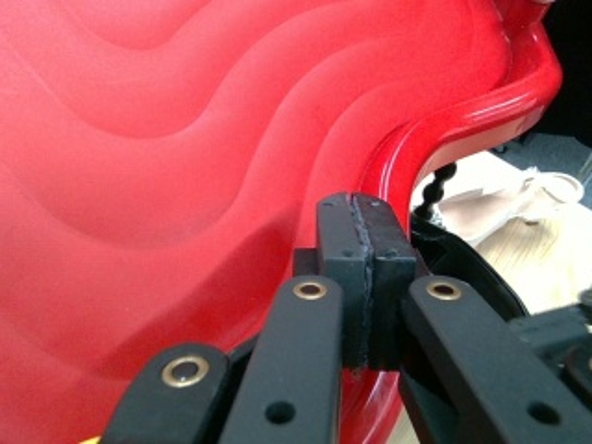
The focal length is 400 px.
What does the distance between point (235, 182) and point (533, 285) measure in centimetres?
44.8

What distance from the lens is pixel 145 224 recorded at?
126mm

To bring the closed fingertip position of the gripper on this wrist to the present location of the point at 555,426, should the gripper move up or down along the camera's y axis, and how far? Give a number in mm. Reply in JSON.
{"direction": "down", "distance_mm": 17}

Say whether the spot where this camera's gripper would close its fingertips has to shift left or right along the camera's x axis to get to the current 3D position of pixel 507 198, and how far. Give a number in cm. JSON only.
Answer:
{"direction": "right", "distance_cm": 23.9}

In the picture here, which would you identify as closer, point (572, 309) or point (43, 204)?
point (43, 204)

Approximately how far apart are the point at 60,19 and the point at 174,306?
0.09m

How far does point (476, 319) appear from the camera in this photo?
0.07 metres

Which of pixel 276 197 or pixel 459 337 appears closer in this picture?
pixel 459 337

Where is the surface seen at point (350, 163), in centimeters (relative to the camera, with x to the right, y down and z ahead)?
(2.1, -2.2, 15.1)

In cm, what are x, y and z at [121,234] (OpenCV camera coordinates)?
(-5.2, 0.4, 12.2)

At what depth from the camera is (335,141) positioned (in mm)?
152

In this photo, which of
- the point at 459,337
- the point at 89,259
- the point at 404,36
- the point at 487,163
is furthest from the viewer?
the point at 487,163

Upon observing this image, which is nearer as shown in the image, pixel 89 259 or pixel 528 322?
pixel 89 259

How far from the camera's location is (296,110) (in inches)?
5.82

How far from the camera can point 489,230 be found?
0.45 m

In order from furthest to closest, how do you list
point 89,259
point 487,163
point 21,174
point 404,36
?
point 487,163, point 404,36, point 89,259, point 21,174

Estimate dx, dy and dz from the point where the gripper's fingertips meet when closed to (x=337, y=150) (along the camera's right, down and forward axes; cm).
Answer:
(0.1, -3.3, 3.9)

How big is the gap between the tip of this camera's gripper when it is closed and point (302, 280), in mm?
37

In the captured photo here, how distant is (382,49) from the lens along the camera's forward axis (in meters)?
0.17

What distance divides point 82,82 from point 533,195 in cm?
48.7

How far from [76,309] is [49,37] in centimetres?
7.7

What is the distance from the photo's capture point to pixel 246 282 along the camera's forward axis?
0.13 meters

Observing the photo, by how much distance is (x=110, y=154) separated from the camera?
10.8 centimetres

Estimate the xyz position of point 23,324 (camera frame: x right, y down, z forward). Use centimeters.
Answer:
(-7.6, 2.9, 11.4)

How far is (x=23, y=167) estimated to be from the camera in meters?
0.10

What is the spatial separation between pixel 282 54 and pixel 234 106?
0.03m
